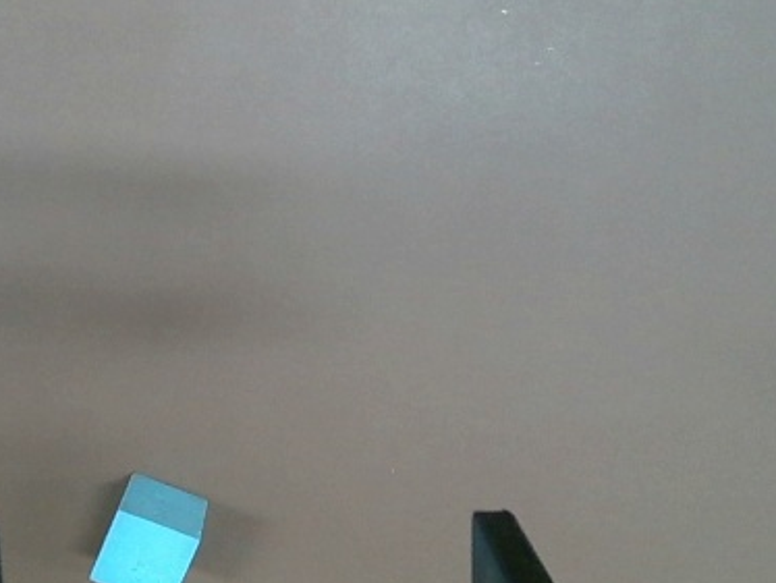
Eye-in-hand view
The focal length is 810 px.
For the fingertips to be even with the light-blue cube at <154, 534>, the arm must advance 374mm.
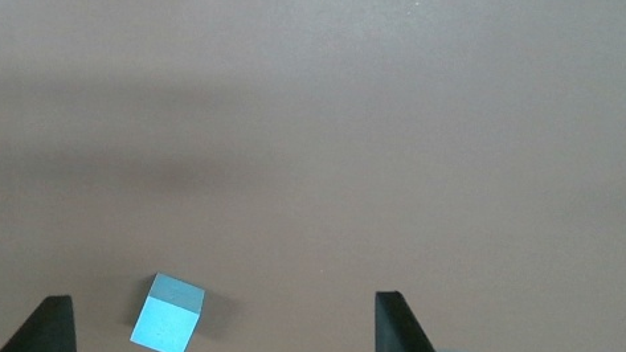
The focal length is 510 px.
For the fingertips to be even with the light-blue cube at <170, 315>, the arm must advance 378mm.
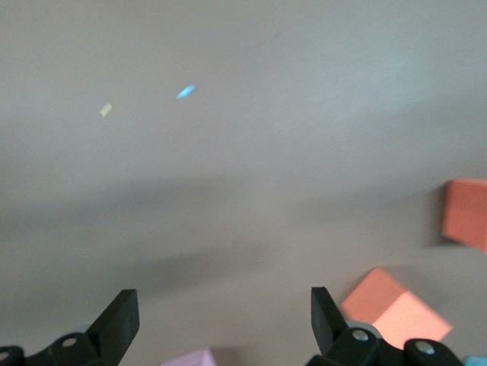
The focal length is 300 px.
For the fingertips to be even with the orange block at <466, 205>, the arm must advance 135mm.
